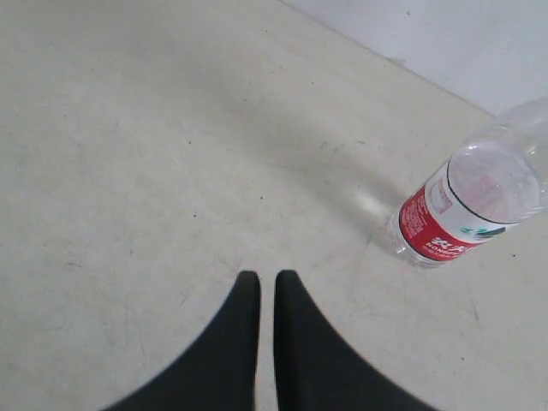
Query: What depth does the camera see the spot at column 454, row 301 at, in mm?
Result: about 373 mm
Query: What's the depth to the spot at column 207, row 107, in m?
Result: about 0.436 m
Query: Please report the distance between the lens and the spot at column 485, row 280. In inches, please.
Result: about 15.1 in
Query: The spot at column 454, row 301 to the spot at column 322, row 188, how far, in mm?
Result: about 153 mm
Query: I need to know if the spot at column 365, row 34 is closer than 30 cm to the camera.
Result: no
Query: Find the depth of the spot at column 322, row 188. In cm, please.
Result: about 40.9 cm
